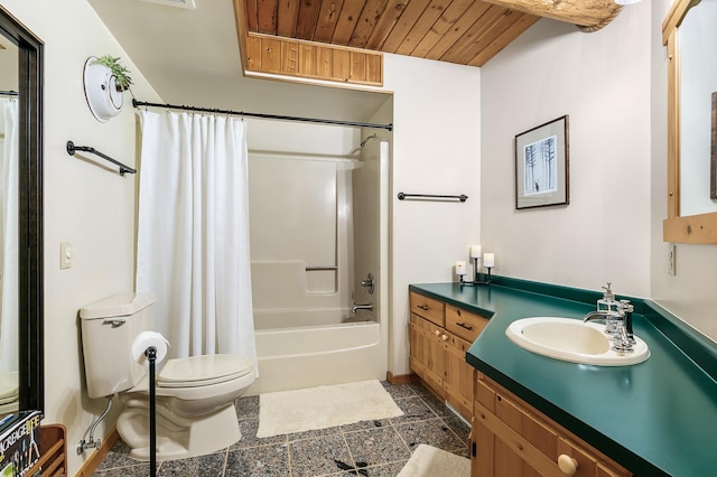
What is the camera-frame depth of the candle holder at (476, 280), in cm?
261.7
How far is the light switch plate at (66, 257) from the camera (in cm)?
141.5
